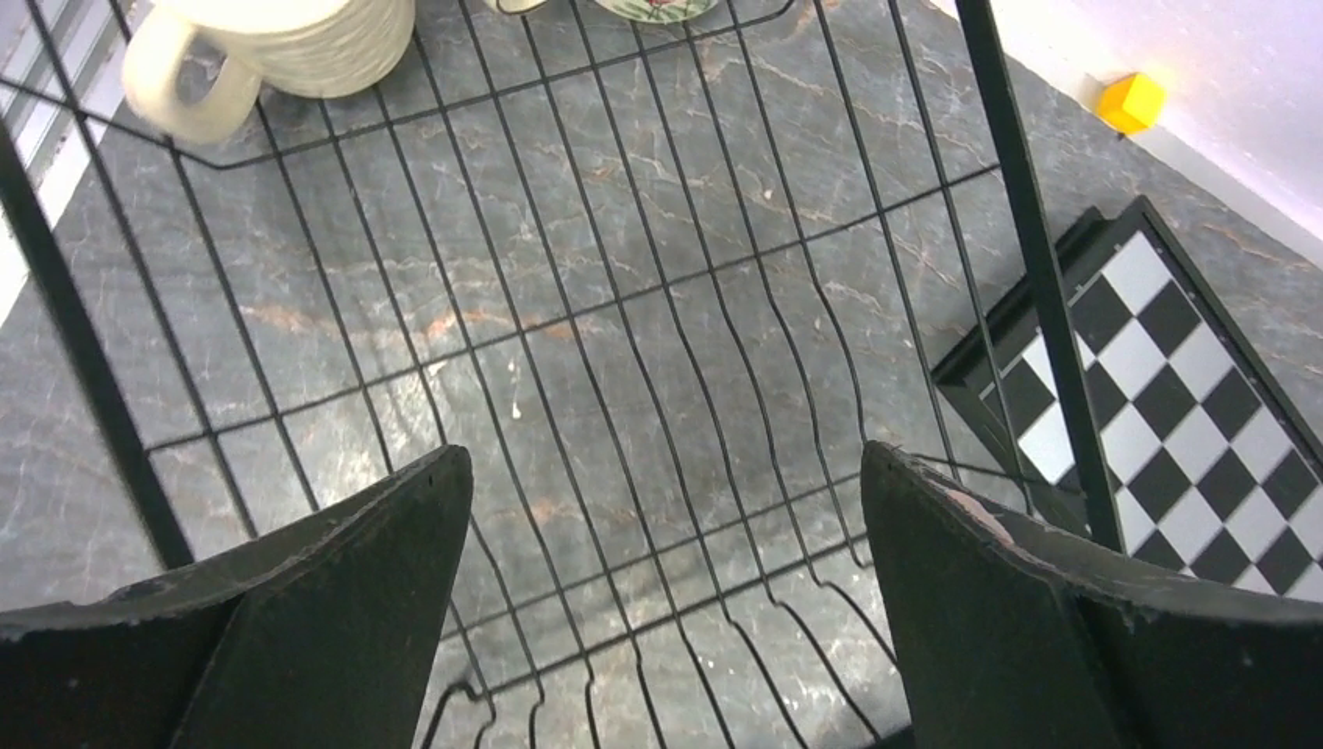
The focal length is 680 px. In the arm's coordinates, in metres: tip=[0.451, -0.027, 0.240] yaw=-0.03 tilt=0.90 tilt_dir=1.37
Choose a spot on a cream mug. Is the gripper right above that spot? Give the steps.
Cream mug: at (266, 39)
Going straight down, the gripper lands at: (584, 409)
Error right in the picture ~ -0.120 m
Error up in the picture ~ 0.140 m
Picture right, in the arm's axes = (cos(yaw), sin(yaw)) = (cos(-0.03), sin(-0.03)) = (1.000, -0.030)
Picture up, in the arm's axes = (-sin(yaw), cos(yaw)) = (0.030, 1.000)
Move = error right * picture right + error up * picture up = -0.120 * (1.000, -0.030) + 0.140 * (0.030, 1.000) = (-0.116, 0.144) m
Target = tip + move = (0.451, -0.027) + (-0.116, 0.144) = (0.335, 0.117) m
Length of the move = sqrt((-0.116)**2 + 0.144**2) = 0.185 m
Lined up (within 0.02 m)? 0.185 >= 0.02, so no
